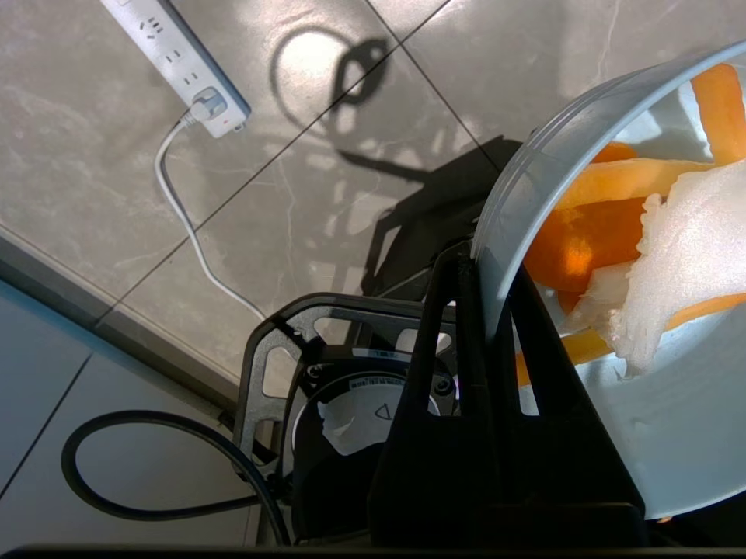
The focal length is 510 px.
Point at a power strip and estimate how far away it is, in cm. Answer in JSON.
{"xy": [189, 60], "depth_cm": 62.3}
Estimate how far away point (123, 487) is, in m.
0.658
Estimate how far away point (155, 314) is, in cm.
85.1
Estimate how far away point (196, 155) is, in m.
0.714
